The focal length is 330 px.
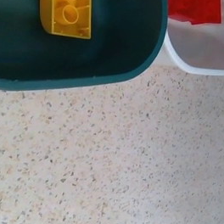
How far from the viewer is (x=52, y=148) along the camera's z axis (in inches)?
10.89

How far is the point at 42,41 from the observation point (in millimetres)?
259

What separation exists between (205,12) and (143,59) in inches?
5.83

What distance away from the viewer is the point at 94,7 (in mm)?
281

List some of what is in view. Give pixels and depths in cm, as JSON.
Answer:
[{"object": "dark teal tub", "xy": [14, 48], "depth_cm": 24.7}]

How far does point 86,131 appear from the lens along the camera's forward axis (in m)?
0.295

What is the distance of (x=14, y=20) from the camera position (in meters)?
0.246

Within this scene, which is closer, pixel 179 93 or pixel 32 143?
pixel 32 143

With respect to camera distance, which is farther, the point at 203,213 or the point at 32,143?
the point at 203,213

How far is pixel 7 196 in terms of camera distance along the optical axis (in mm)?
256

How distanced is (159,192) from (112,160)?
0.265 feet

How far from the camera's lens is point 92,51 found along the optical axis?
0.272 metres

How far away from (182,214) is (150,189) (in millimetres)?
72

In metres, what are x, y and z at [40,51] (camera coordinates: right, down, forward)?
(-0.052, -0.044, 0.257)

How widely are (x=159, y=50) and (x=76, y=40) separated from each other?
0.069 meters

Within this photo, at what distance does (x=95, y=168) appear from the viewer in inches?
11.98

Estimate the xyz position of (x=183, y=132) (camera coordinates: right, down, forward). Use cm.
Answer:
(8.4, 2.4, 37.9)

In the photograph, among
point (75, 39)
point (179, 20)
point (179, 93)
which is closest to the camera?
point (75, 39)
